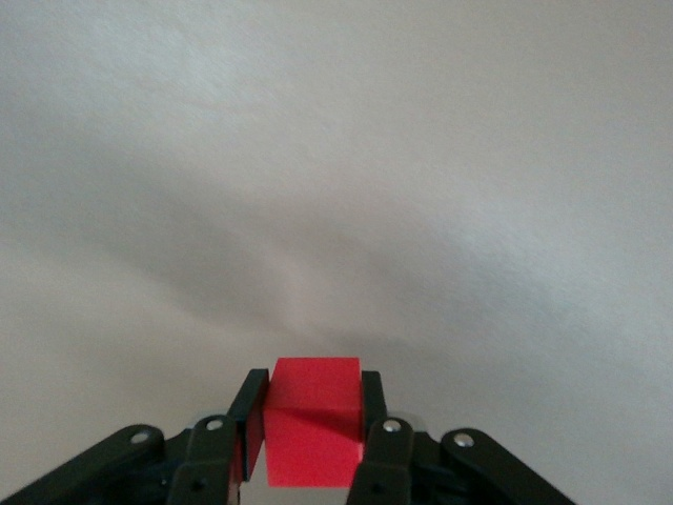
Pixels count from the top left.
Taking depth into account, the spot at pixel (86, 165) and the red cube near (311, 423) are 17.7 cm apart.
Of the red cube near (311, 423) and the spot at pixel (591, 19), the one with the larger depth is the spot at pixel (591, 19).
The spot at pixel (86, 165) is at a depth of 21.1 cm.
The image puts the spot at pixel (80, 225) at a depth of 21.9 cm.
